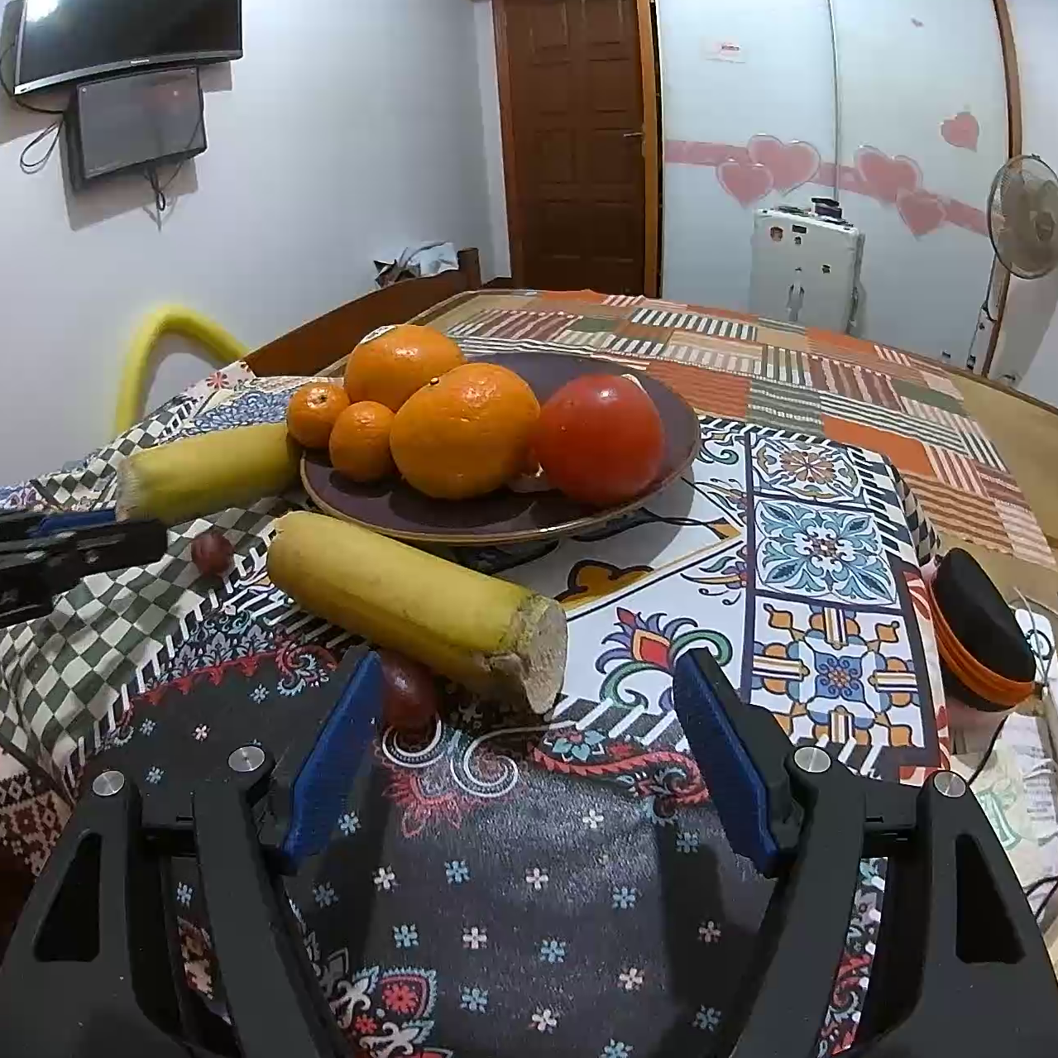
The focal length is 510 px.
If you swept your eyes down from the top edge of the picture, which of the red fruit at (409, 686) or the red tomato at (597, 439) would you come to first?
Answer:
the red tomato
To correct an aim that landed on the red tomato at (597, 439) when the red fruit at (409, 686) was the target, which way in the image should it move, right or left?
Answer:
left
To find the red tomato at (597, 439) in the image after spotting the red fruit at (409, 686), should I look left or right?
Answer:
right
